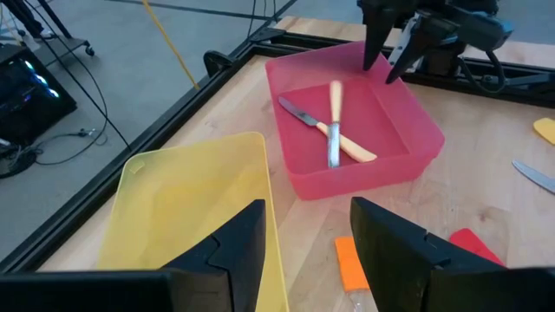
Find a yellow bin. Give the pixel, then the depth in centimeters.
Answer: [187, 199], 40 cm
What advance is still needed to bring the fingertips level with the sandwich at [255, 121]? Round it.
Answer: not found
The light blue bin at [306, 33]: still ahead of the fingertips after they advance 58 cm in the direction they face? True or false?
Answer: not found
